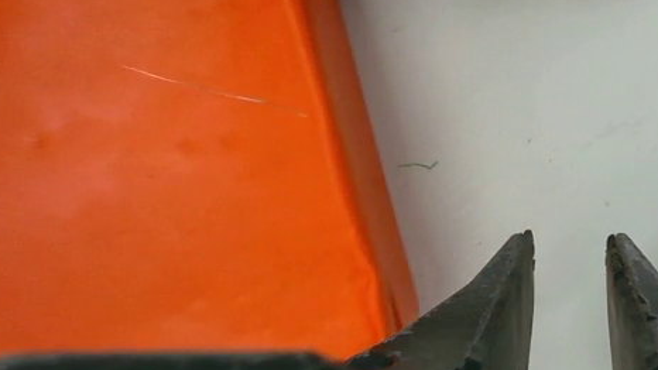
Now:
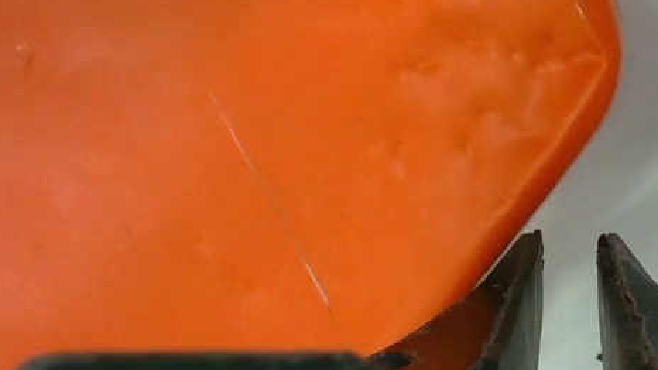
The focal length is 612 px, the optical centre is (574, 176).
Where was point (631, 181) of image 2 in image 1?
hidden
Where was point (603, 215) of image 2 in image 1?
hidden
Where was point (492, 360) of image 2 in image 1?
on the gripper
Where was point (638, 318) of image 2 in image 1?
on the gripper
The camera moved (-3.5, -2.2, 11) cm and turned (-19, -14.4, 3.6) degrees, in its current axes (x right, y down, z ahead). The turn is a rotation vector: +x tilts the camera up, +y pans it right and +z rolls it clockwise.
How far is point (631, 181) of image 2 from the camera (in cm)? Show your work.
In image 1: hidden, so can't triangulate
Estimated depth ≈ 17.1 cm
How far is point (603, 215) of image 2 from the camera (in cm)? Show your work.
In image 1: hidden, so can't triangulate
Estimated depth ≈ 17.5 cm
